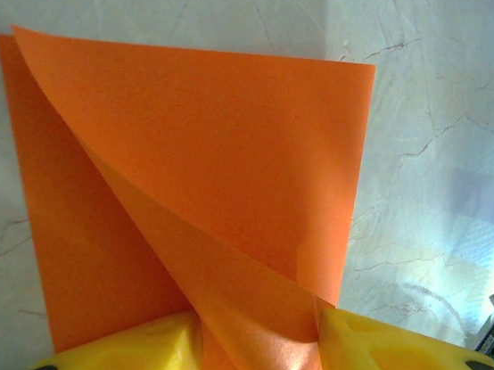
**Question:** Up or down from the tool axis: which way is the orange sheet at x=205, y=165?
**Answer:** up

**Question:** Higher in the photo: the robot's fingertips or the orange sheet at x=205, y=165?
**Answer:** the orange sheet at x=205, y=165

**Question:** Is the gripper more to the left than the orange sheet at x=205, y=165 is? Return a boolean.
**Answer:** false

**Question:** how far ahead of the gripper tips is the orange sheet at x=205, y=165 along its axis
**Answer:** ~10 millimeters

